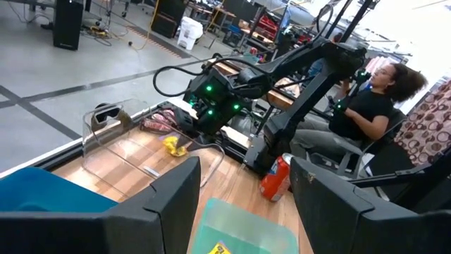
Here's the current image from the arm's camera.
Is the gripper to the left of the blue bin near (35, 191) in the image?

no

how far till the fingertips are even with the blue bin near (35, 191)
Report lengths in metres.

0.189 m

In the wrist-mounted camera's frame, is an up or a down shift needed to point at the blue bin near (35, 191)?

down

